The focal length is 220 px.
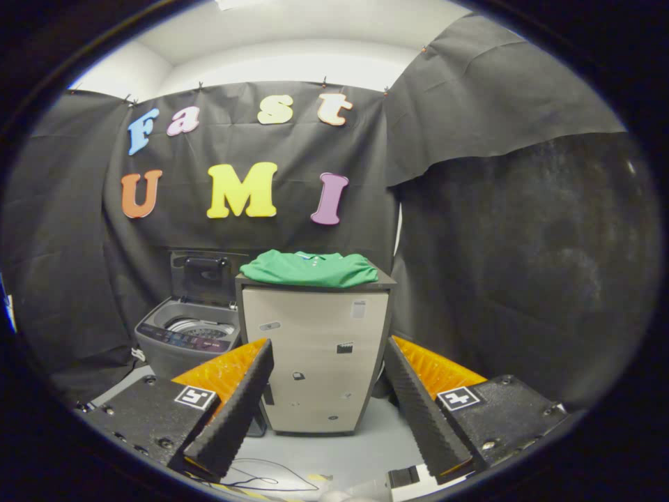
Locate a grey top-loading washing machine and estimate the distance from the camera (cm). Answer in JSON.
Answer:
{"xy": [189, 336], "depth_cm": 55.8}

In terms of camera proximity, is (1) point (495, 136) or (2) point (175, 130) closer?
(1) point (495, 136)

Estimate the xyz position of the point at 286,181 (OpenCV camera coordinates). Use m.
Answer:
(-0.234, -0.391, 1.039)

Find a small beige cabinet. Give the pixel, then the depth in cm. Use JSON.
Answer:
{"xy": [313, 355], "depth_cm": 54.4}

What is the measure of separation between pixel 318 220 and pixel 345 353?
752 mm

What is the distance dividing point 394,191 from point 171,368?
4.220 feet

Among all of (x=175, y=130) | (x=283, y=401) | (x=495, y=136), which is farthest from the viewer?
(x=175, y=130)

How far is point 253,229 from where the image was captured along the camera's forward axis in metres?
1.054

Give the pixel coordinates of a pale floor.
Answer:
(342, 457)

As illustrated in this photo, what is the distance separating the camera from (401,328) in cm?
107.0

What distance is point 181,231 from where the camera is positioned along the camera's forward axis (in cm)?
97.8

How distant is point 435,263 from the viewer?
2.740 feet

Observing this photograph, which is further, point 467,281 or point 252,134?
point 252,134

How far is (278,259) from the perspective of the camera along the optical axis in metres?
0.594

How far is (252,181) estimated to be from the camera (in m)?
1.006

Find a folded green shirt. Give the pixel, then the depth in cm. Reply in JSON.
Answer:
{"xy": [309, 269], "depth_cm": 55.8}

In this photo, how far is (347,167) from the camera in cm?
107.8

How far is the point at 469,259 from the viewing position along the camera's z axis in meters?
0.642

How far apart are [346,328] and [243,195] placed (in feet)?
2.823

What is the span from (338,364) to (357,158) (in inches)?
41.84

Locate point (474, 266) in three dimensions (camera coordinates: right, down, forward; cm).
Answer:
(44.7, 5.6, 61.4)
